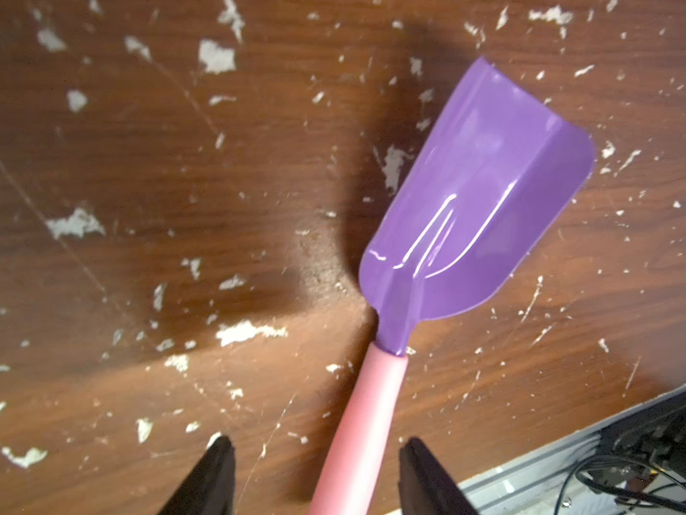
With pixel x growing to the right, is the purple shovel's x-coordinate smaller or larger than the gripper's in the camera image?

Larger

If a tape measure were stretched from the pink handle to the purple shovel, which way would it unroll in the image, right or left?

Right

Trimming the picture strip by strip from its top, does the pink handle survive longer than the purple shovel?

Yes

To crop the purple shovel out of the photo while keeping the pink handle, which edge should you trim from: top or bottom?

Top

